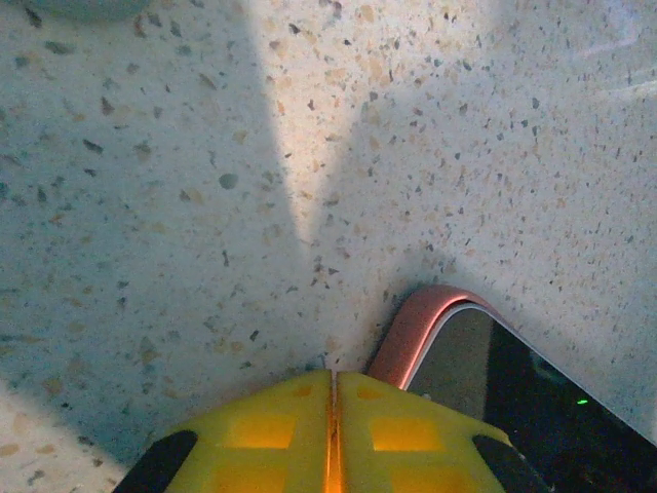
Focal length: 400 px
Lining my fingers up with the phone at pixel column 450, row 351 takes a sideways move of 3.1 centimetres right.
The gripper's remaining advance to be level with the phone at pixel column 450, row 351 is 1.4 centimetres.
